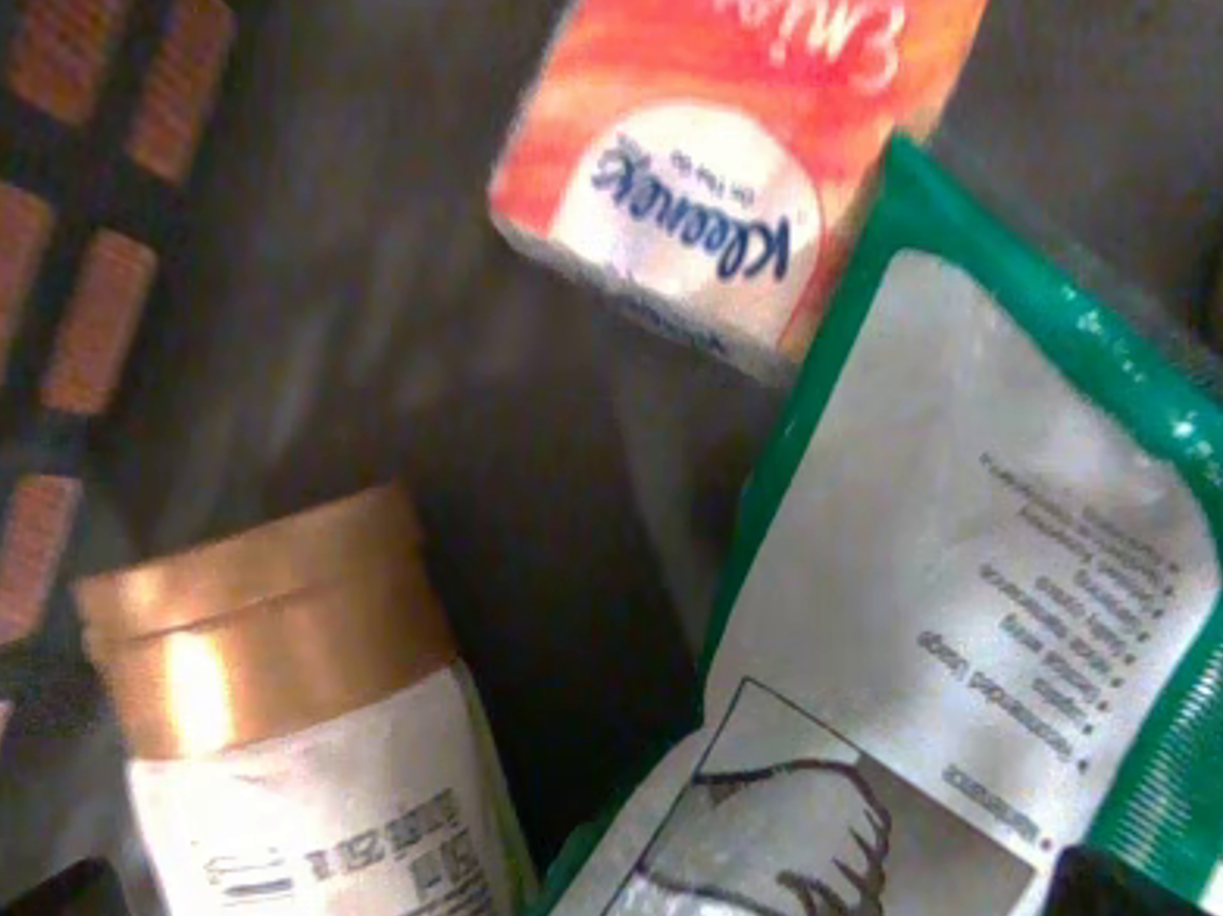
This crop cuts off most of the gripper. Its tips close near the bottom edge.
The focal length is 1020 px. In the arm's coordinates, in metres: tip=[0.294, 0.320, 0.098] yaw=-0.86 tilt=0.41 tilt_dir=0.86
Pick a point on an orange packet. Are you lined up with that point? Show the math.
Orange packet: pixel (720, 101)
Going straight down, the gripper lands at: (594, 854)
Gap right in the image ≈ 0.015 m
Gap up in the image ≈ 0.093 m
Image right, in the arm's axes = (cos(yaw), sin(yaw)) = (cos(-0.86), sin(-0.86)) = (0.652, -0.758)
Image up, in the arm's axes = (-sin(yaw), cos(yaw)) = (0.758, 0.652)
Move = gap right × image right + gap up × image up = 0.015 × (0.652, -0.758) + 0.093 × (0.758, 0.652) = (0.080, 0.049) m
Target = tip + move = (0.294, 0.320) + (0.080, 0.049) = (0.374, 0.369) m
Distance to move = √(0.080² + 0.049²) = 0.094 m
Lined up (within 0.02 m)? 0.094 ≥ 0.02, so no
